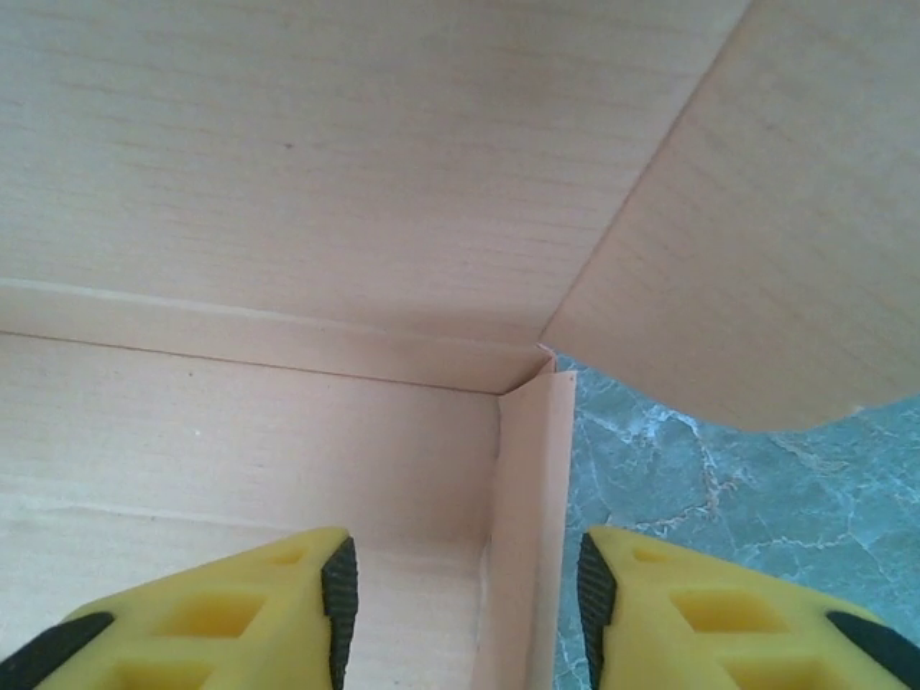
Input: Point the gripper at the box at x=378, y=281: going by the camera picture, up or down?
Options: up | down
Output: up
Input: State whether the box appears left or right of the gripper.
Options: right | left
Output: left
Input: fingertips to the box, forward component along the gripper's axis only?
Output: 2.0 centimeters
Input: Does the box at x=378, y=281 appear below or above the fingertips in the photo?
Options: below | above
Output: above
